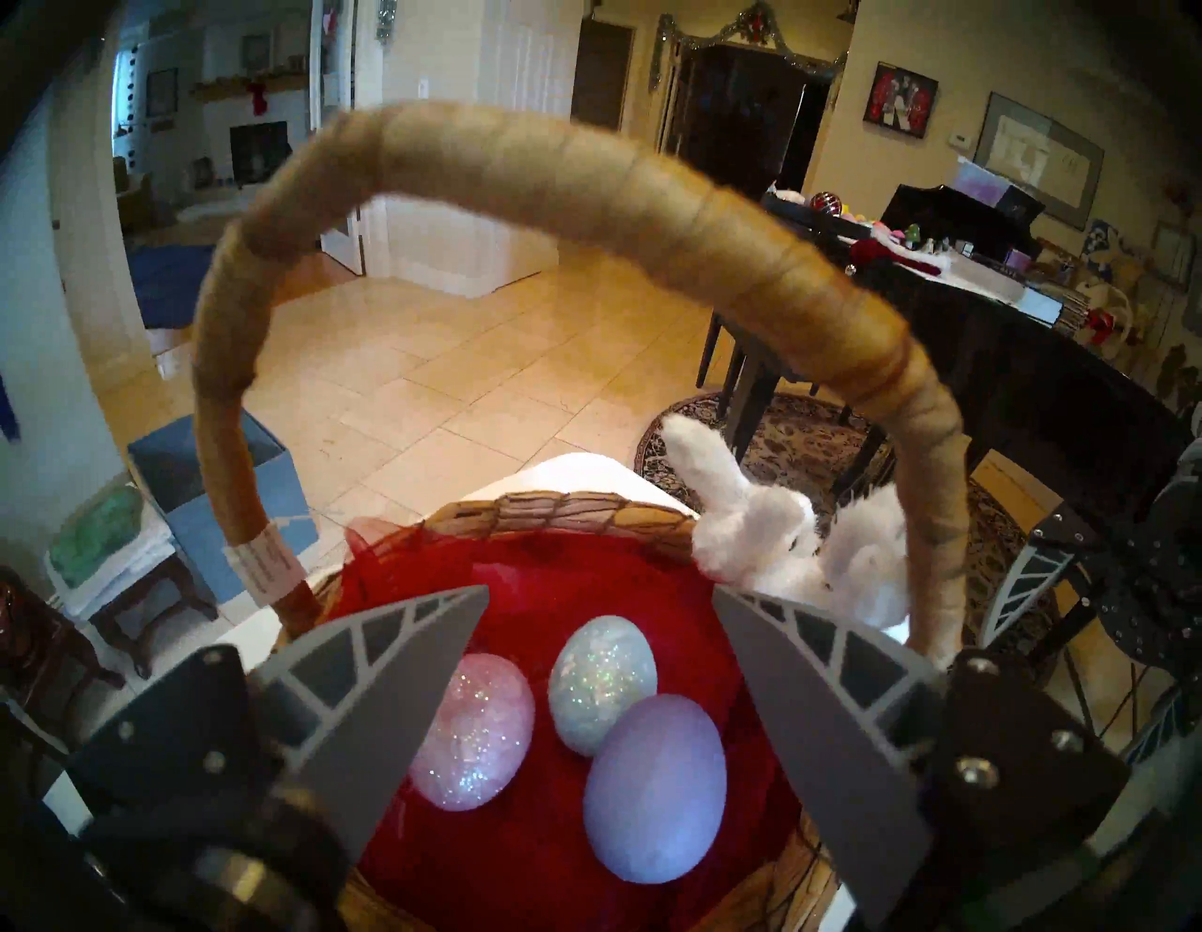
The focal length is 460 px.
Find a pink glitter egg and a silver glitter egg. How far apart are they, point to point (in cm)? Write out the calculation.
Pink glitter egg: pixel (476, 729), depth ≈ 13.1 cm
Silver glitter egg: pixel (602, 683), depth ≈ 15.2 cm
Offset across the image ≈ 3.9 cm
Depth offset = 15.2 - 13.1 = 2.1 cm
Distance = √(offset across the image² + depth offset²) = √(3.9² + 2.1²) = 4.4 cm
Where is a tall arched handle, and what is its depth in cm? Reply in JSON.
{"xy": [587, 168], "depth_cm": 5.3}
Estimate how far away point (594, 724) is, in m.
0.15
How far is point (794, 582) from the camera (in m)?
0.16
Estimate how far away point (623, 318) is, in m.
2.91
